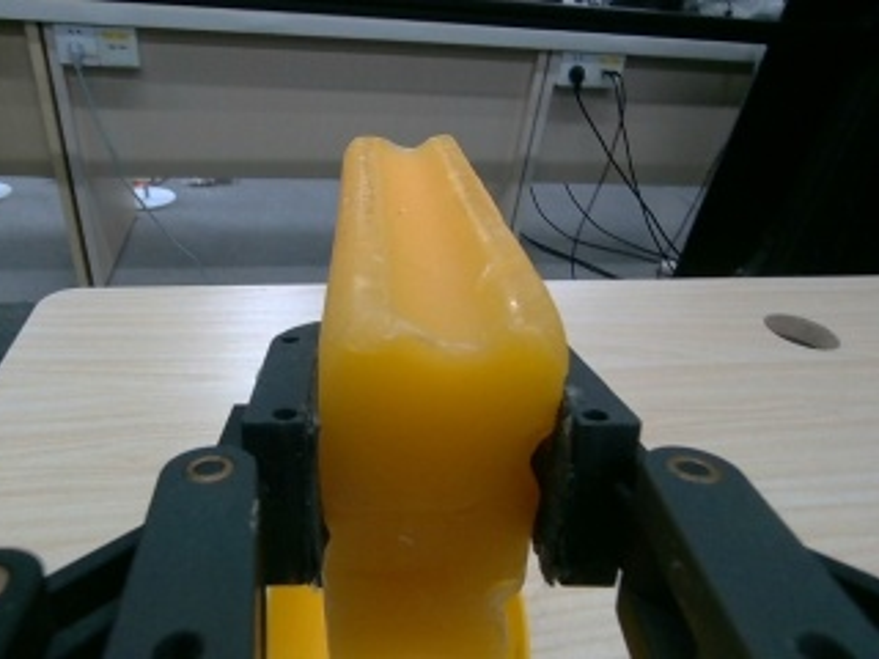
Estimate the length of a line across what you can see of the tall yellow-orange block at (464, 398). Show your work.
Actual span ≈ 3.0 cm
Edges: (320, 398), (558, 398)
Span in pixels = 558 − 320 = 238 px
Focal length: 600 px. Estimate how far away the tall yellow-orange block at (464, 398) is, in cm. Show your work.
Depth = focal length × actual span / span in pixels = 600 × 3.0 / 238 = 7.6 cm
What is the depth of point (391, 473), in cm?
7.7
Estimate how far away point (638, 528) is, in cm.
7.0
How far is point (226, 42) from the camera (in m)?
1.260
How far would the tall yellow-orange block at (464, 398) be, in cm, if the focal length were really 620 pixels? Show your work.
Depth = focal length × actual span / span in pixels = 620 × 3.0 / 238 = 7.8 cm
